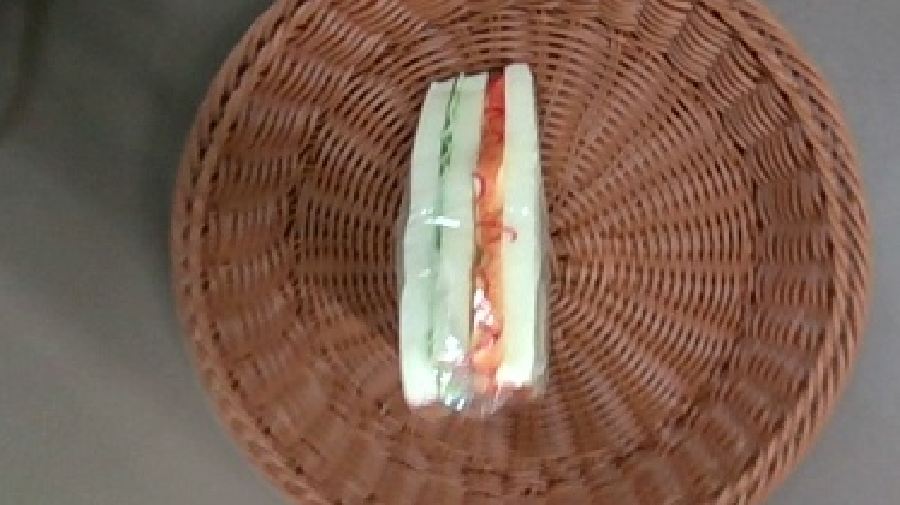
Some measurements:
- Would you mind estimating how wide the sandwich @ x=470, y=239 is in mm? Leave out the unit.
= 54
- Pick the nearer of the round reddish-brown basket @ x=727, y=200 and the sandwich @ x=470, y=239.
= sandwich
